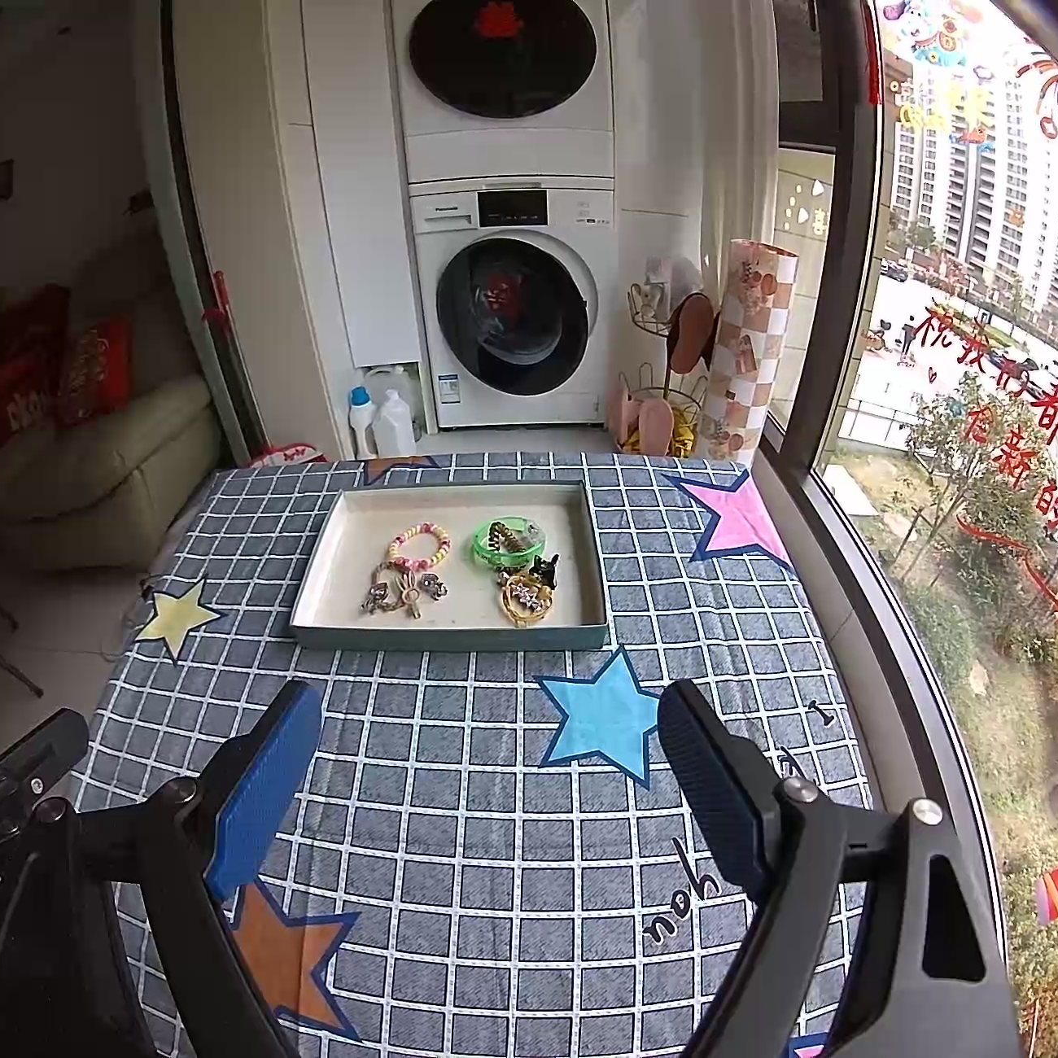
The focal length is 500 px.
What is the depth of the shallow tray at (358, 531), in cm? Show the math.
Physical size ≈ 30.9 cm
Opposite edges: (307, 569), (601, 565)
Apparent size = √((601 − 307)² + (569 − 565)²) = 294 px
Distance = focal length × physical size / apparent size = 500 × 30.9 / 294 = 52.6 cm
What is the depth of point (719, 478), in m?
0.61
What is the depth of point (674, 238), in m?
1.31
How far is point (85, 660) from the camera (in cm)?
112.1
